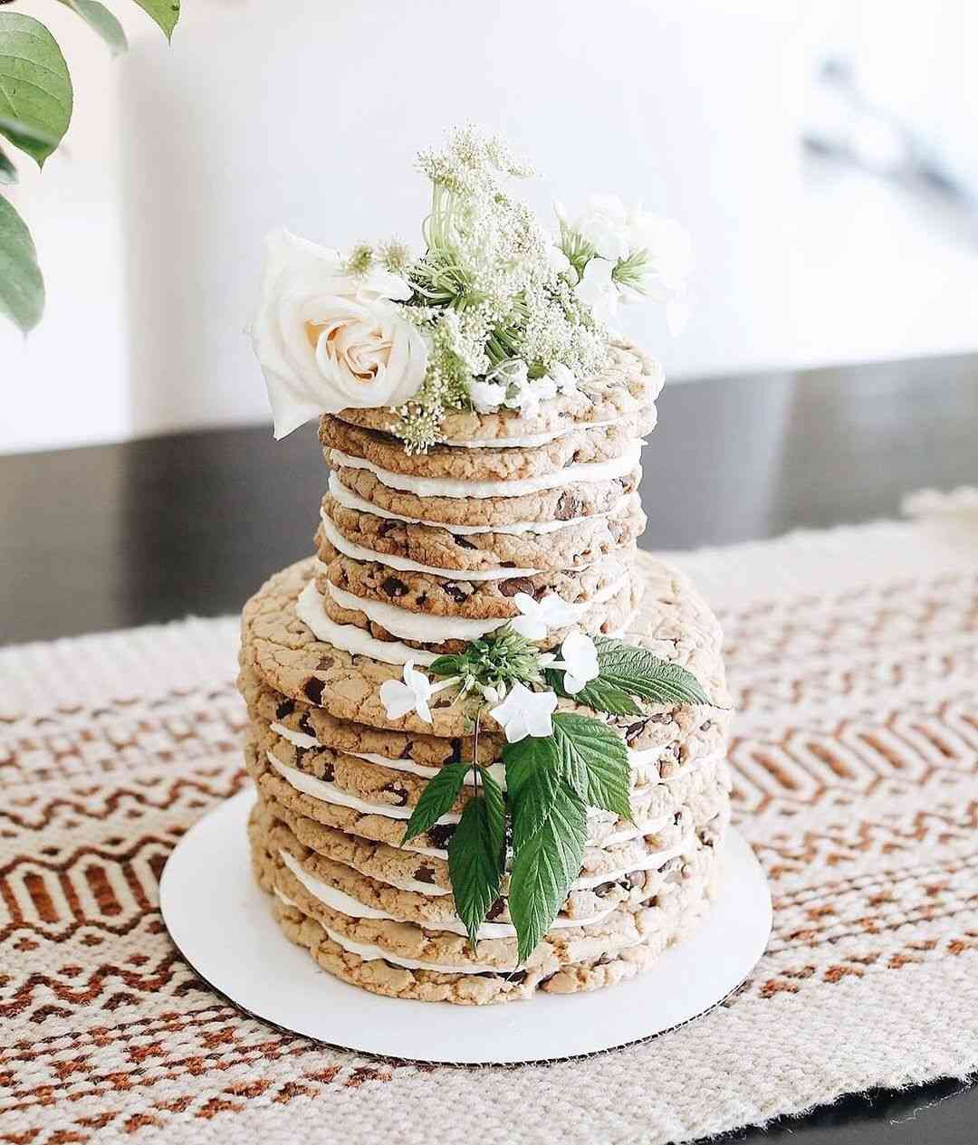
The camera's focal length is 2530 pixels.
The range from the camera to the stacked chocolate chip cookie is 105.0 cm.
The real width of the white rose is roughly 8.1 cm.
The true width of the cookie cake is 18.8 cm.
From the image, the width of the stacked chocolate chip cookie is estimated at 20.5 cm.
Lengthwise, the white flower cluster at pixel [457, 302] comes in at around 17.9 cm.
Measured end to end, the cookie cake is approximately 35.9 cm.
